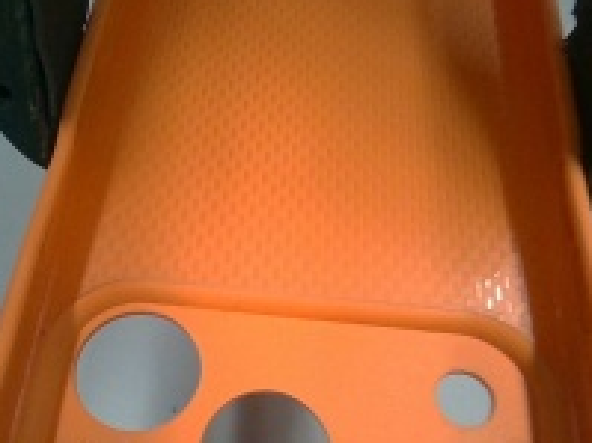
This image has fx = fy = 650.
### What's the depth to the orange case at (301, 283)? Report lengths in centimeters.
Looks like 9.1 cm.

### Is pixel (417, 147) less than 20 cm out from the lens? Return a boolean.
True

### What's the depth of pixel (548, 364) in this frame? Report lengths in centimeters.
The depth is 7.9 cm.

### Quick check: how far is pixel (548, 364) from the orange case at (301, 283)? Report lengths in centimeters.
Approximately 3.3 cm.

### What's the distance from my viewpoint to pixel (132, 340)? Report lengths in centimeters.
Approximately 15.7 cm.

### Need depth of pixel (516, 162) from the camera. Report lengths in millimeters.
It's roughly 105 mm from the lens.

